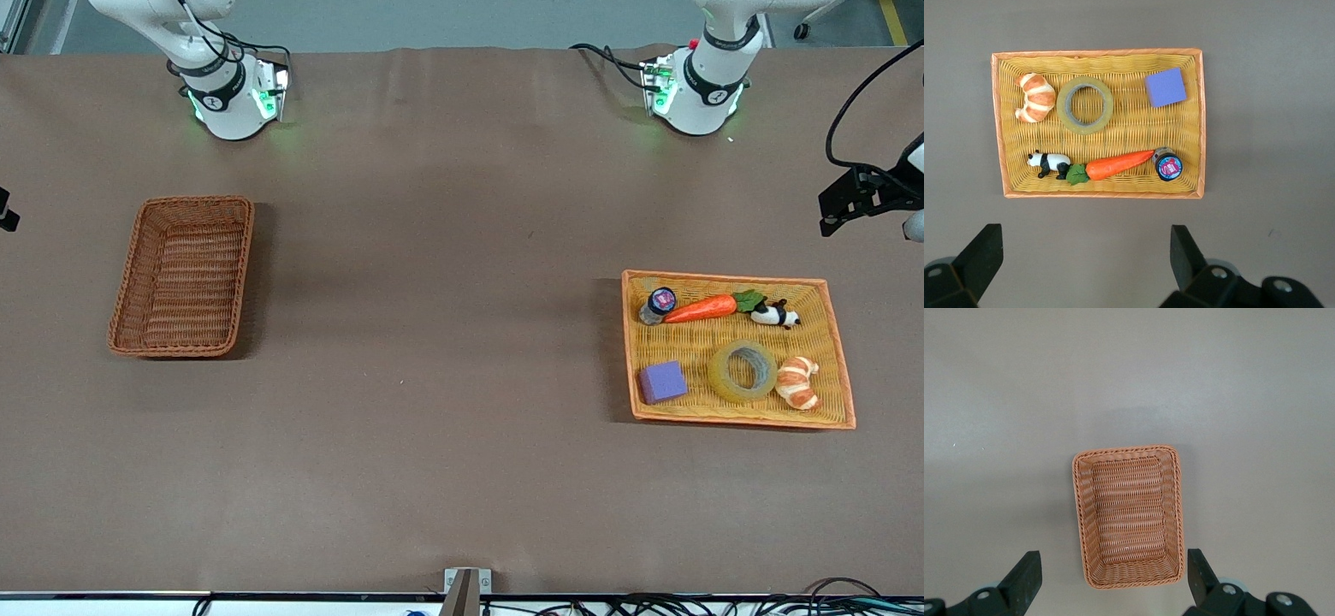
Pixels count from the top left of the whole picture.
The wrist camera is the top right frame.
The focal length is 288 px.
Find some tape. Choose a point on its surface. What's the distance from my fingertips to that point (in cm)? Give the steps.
Where the fingertips would meet: at (1086, 242), depth ≈ 16.4 cm
Tape: at (1062, 106), depth ≈ 55.2 cm
Forward = object depth − fingertip depth = 55.2 − 16.4 = 38.8 cm
Right of the fingertips ≈ -7.0 cm
Down from the fingertips ≈ -11.5 cm
Total distance = √(forward² + right² + down²) = √(38.8² + (-7.0)² + (-11.5)²) = 41.1 cm
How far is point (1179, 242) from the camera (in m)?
0.131
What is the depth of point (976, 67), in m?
0.601
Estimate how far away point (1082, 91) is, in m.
0.597
